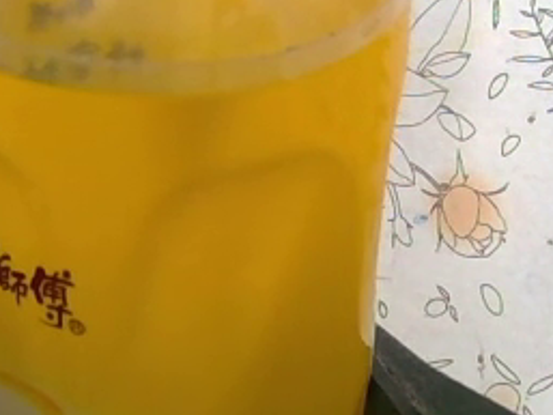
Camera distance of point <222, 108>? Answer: About 0.069m
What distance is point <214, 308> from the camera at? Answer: About 0.075m
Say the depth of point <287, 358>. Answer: About 0.084m
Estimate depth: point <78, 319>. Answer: About 0.073m
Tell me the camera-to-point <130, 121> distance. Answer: About 0.067m
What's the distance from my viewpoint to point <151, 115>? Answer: About 0.067m
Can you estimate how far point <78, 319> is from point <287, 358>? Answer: About 0.022m
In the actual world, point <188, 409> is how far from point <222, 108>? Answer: About 0.030m
